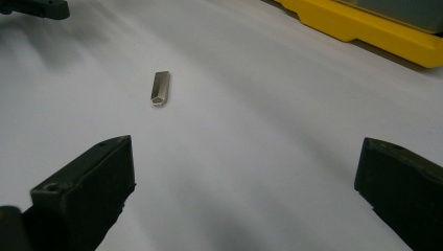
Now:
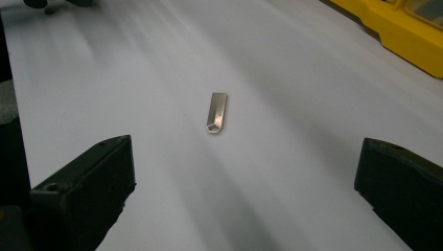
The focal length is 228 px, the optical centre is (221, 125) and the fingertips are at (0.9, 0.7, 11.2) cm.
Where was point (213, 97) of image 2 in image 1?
[157, 76]
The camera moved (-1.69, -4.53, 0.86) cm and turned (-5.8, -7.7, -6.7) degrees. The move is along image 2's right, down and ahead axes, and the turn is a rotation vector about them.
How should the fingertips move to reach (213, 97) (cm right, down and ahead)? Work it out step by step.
Match in image 1: (157, 76)
Lens distortion: small
With the camera's turn undone = (157, 76) rotated by (5.8, 7.7, 6.7) degrees = (195, 47)
Disparity in y = 47 - 97 = -50 px
Pixels from centre = 47 - 125 = -78 px
Depth = (focal length * move down - pixels from centre * move ahead) / disparity = (228 * (-4.53) - (-78) * 0.86) / (-50) = (-1032.84 - (-67.08)) / (-50) = -965.76 / (-50) = 19.3 cm
Right of the camera = (x - centre x) * depth / focal length = (213 - 221) * 19.3 / 228 = -0.7 cm
Down from the camera = (y - centre y) * depth / focal length = (97 - 125) * 19.3 / 228 = -2.4 cm
Offset = (right, down, depth) - fingertips = (-0.7, -2.4, 19.3) - (0.9, 0.7, 11.2) = (-1.6, -3.1, 8.1) cm
Between the fingers? no
